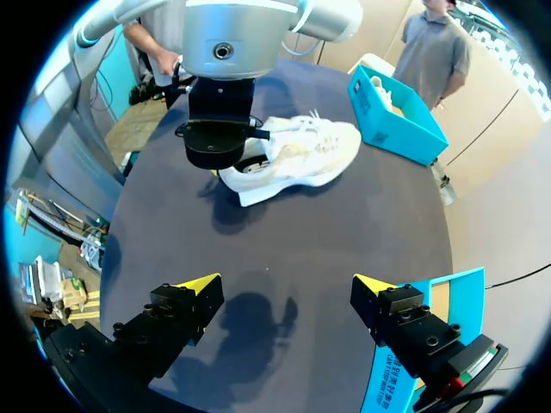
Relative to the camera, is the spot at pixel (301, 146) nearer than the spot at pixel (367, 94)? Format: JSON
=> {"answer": true}
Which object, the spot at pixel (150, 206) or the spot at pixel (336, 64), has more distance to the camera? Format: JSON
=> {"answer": "spot at pixel (336, 64)"}
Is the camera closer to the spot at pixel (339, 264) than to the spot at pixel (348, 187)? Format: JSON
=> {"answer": true}
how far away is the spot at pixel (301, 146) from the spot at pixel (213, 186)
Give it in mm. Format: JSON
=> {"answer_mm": 202}
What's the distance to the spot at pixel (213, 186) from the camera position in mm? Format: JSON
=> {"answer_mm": 363}
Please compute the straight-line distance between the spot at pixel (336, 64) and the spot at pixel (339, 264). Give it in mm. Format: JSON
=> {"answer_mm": 2169}
